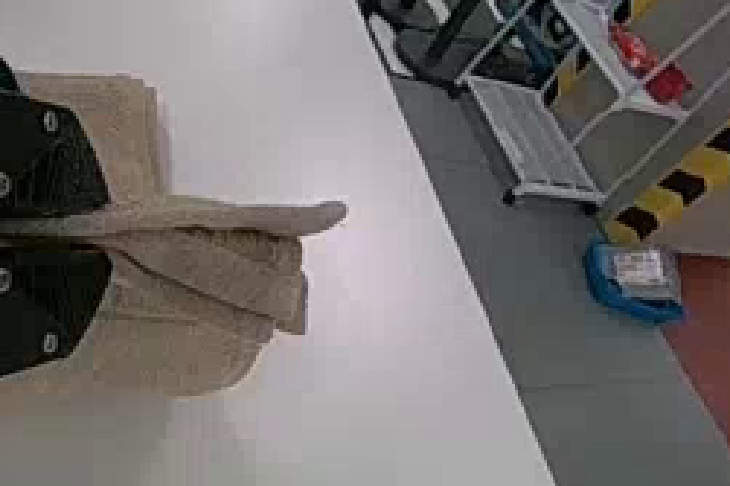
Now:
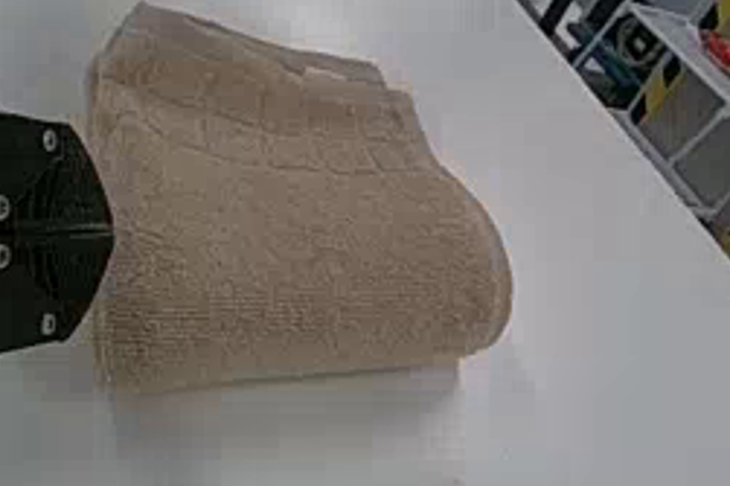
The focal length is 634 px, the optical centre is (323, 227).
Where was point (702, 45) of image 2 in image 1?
[609, 36]
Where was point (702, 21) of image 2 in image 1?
[616, 11]
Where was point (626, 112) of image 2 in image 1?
[539, 93]
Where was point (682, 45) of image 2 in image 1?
[589, 35]
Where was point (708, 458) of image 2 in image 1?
[365, 471]
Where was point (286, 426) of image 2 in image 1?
out of view
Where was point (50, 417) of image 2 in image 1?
out of view
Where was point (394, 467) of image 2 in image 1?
[36, 480]
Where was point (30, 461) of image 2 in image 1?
out of view
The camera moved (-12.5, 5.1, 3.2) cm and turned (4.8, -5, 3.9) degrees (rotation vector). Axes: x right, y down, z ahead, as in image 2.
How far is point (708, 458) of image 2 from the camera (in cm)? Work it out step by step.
Same point in image 1: (365, 471)
Lens distortion: small
Corrected for the turn = (365, 471) rotated by (-4.8, 5, -3.9) degrees = (443, 532)
Shift in x = 443 − 708 = -265 px
Pixels from centre = 443 − 323 = 120 px
Depth = (focal length × move right − pixels from centre × move ahead) ÷ shift = (634 × (-12.5) − 120 × 3.2) ÷ (-265) = (-7925 − 384) ÷ (-265) = -8309 ÷ (-265) = 31.4 cm
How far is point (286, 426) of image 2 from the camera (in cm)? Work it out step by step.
Same point in image 1: out of view, so can't triangulate
Estimated depth ≈ 25.1 cm
